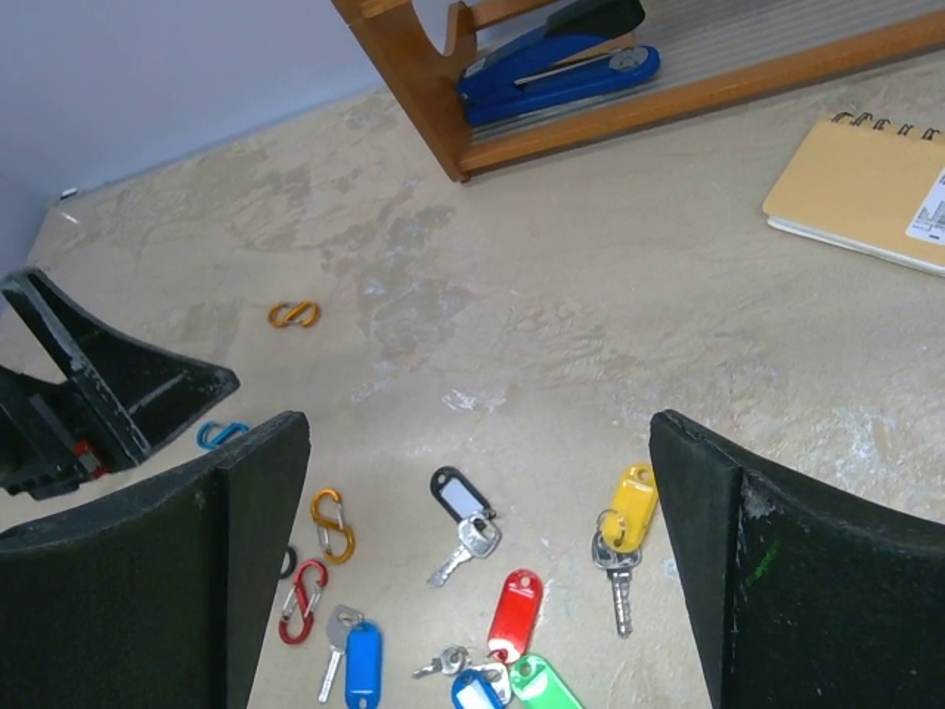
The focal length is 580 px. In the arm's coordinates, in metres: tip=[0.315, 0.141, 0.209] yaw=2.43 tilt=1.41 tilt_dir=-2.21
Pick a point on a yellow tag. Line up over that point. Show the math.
Yellow tag: pixel (625, 523)
Going straight down, the gripper lands at: (629, 553)
Error right in the image ≈ 0.000 m
Error up in the image ≈ 0.016 m
Image right, in the arm's axes = (cos(yaw), sin(yaw)) = (cos(2.43), sin(2.43)) = (-0.757, 0.653)
Image up, in the arm's axes = (-sin(yaw), cos(yaw)) = (-0.653, -0.757)
Move = error right × image right + error up × image up = 0.000 × (-0.757, 0.653) + 0.016 × (-0.653, -0.757) = (-0.010, -0.012) m
Target = tip + move = (0.315, 0.141) + (-0.010, -0.012) = (0.305, 0.129) m
Length of the move = √((-0.010)² + (-0.012)²) = 0.016 m
Lined up to begin with (within 0.02 m)? 0.016 < 0.02, so yes
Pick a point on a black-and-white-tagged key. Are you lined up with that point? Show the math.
Black-and-white-tagged key: pixel (477, 532)
Going straight down, the gripper lands at: (629, 553)
Error right in the image ≈ -0.086 m
Error up in the image ≈ 0.018 m
Image right, in the arm's axes = (cos(yaw), sin(yaw)) = (cos(2.43), sin(2.43)) = (-0.757, 0.653)
Image up, in the arm's axes = (-sin(yaw), cos(yaw)) = (-0.653, -0.757)
Move = error right × image right + error up × image up = -0.086 × (-0.757, 0.653) + 0.018 × (-0.653, -0.757) = (0.053, -0.070) m
Target = tip + move = (0.315, 0.141) + (0.053, -0.070) = (0.368, 0.071) m
Length of the move = √(0.053² + (-0.070)²) = 0.088 m
Lined up (within 0.02 m)? 0.088 ≥ 0.02, so no
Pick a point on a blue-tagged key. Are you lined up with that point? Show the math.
Blue-tagged key: pixel (470, 680)
Going straight down, the gripper lands at: (629, 553)
Error right in the image ≈ -0.091 m
Error up in the image ≈ -0.059 m
Image right, in the arm's axes = (cos(yaw), sin(yaw)) = (cos(2.43), sin(2.43)) = (-0.757, 0.653)
Image up, in the arm's axes = (-sin(yaw), cos(yaw)) = (-0.653, -0.757)
Move = error right × image right + error up × image up = -0.091 × (-0.757, 0.653) + (-0.059) × (-0.653, -0.757) = (0.107, -0.015) m
Target = tip + move = (0.315, 0.141) + (0.107, -0.015) = (0.422, 0.126) m
Length of the move = √(0.107² + (-0.015)²) = 0.108 m
Lined up (within 0.02 m)? 0.108 ≥ 0.02, so no
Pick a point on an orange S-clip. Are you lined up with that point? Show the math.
Orange S-clip: pixel (322, 523)
Going straight down, the gripper lands at: (629, 553)
Error right in the image ≈ -0.198 m
Error up in the image ≈ 0.034 m
Image right, in the arm's axes = (cos(yaw), sin(yaw)) = (cos(2.43), sin(2.43)) = (-0.757, 0.653)
Image up, in the arm's axes = (-sin(yaw), cos(yaw)) = (-0.653, -0.757)
Move = error right × image right + error up × image up = -0.198 × (-0.757, 0.653) + 0.034 × (-0.653, -0.757) = (0.128, -0.155) m
Target = tip + move = (0.315, 0.141) + (0.128, -0.155) = (0.443, -0.014) m
Length of the move = √(0.128² + (-0.155)²) = 0.201 m
Lined up (within 0.02 m)? 0.201 ≥ 0.02, so no
